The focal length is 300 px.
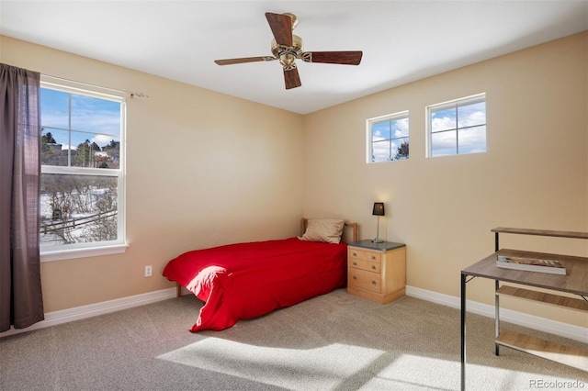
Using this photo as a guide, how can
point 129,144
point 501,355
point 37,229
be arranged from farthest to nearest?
1. point 129,144
2. point 37,229
3. point 501,355

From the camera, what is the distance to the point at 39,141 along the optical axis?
8.73 ft

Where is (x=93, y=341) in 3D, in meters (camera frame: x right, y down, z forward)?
(-1.65, 1.21, 2.44)

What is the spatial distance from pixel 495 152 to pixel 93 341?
4.04 m

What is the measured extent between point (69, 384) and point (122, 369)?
30cm

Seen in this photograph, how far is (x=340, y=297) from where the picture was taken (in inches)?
137

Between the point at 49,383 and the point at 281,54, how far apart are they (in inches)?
109

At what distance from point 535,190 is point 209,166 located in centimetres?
354

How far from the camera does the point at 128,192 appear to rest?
3.20 m

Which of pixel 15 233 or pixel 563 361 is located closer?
pixel 563 361

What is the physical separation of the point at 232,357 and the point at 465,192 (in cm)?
277

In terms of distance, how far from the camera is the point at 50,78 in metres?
2.76

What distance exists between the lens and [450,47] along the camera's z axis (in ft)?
8.99

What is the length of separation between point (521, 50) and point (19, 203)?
4.72 meters

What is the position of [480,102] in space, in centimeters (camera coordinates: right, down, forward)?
(198, -99, 314)

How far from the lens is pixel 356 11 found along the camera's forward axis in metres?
2.23

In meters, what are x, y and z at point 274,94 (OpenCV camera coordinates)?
(-0.27, -1.37, 4.00)

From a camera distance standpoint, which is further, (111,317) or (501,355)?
(111,317)

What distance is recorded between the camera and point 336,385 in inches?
74.5

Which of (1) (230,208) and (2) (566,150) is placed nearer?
(2) (566,150)

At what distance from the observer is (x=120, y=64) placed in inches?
124

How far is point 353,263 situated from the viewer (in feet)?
11.8

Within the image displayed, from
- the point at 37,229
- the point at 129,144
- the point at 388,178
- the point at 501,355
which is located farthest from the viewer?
the point at 388,178
